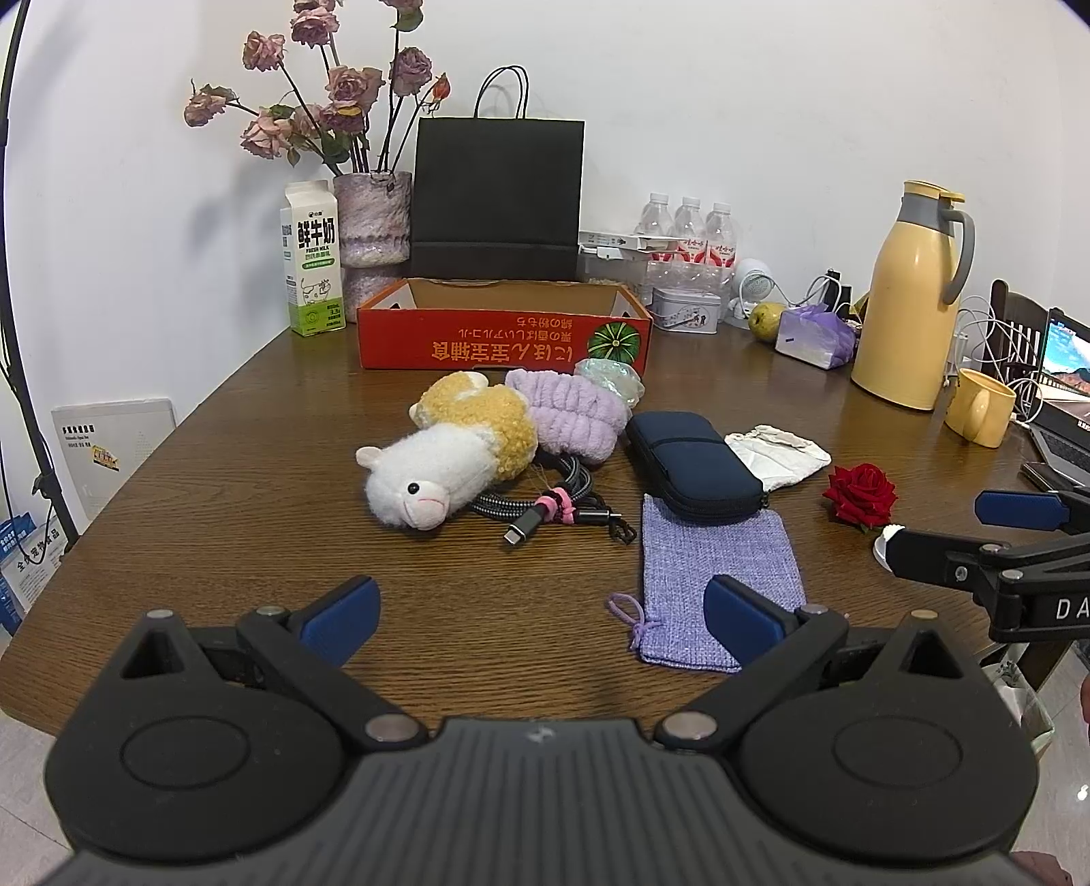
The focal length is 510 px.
Checking the lilac pouch at pixel <682, 555> against the red cardboard box at pixel <422, 324>, the farther from the camera turns out to be the red cardboard box.
The plush toy at pixel <475, 438> lies at roughly 0.301 m from the camera.
Side to side, the width of the plush toy at pixel <475, 438> is about 0.115 m.
